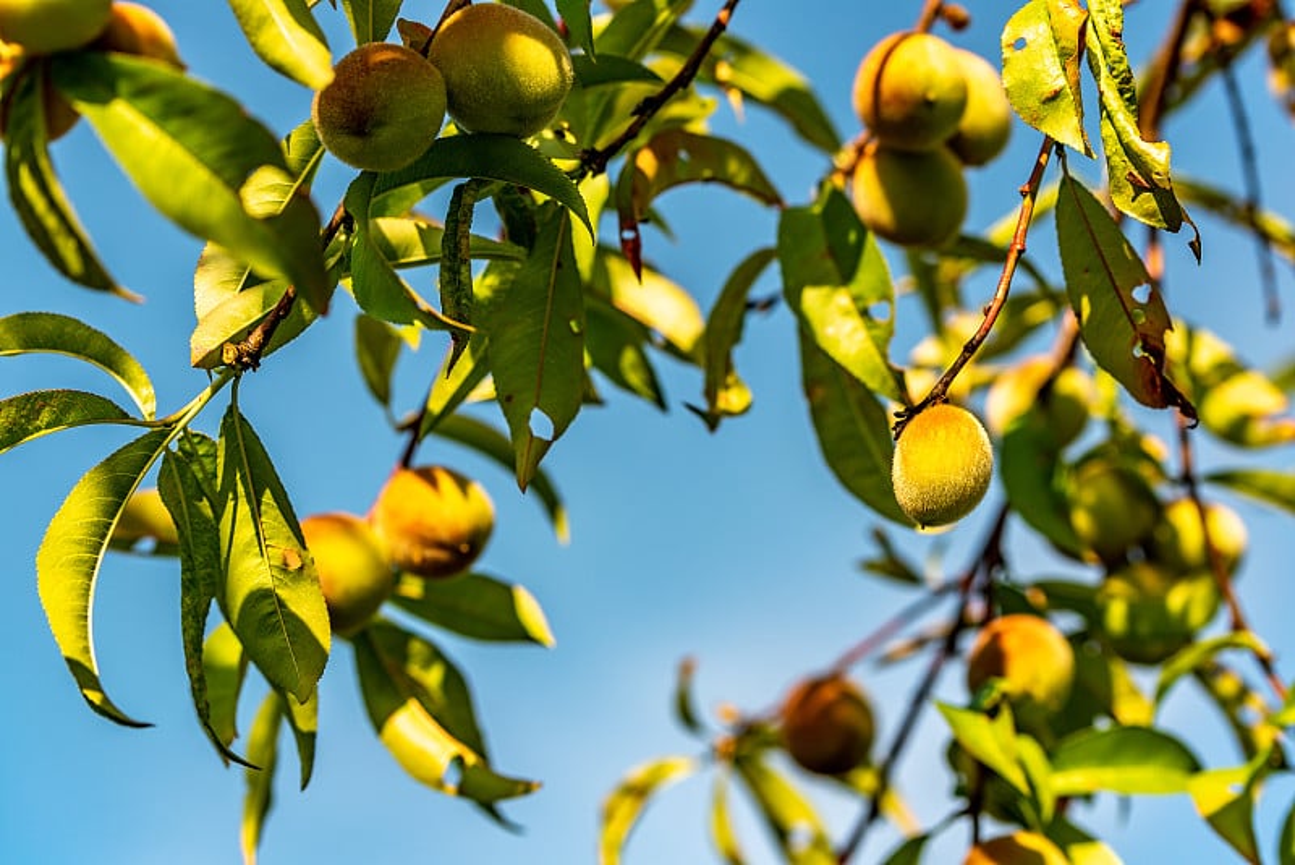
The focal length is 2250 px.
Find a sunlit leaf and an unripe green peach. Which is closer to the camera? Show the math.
Sunlit leaf: at (266, 567), depth ≈ 79.1 cm
Unripe green peach: at (379, 107), depth ≈ 70.7 cm
Compare the depths: 70.7 < 79.1
Answer: unripe green peach
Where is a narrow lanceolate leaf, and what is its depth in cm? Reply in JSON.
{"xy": [196, 569], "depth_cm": 79.2}
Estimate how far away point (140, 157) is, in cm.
63.8
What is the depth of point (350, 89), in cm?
70.7
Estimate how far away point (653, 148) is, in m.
1.021
